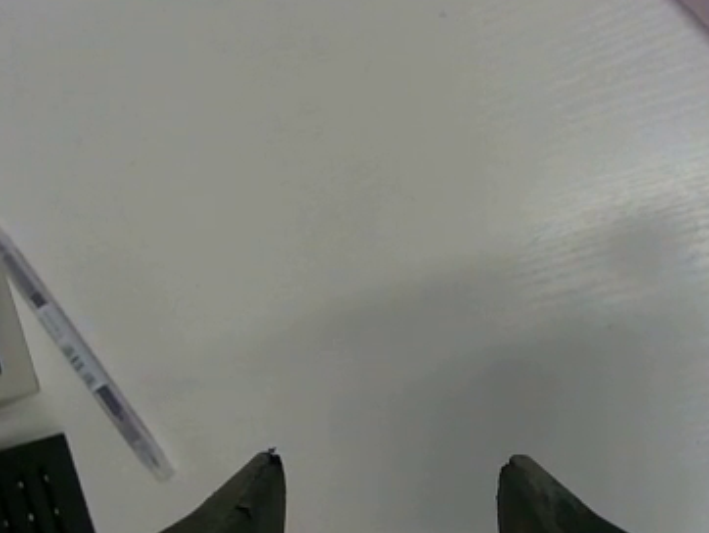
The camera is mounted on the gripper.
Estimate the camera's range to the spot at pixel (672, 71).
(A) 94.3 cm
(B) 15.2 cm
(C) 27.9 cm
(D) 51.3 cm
C

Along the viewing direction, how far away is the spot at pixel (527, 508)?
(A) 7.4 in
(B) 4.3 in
B

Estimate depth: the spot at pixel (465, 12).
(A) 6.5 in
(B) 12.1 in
B

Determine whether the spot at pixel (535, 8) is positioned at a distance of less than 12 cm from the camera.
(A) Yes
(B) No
B

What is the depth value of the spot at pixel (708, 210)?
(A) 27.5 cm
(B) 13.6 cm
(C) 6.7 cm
A

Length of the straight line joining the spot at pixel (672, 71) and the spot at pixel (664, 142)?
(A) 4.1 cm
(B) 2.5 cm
B

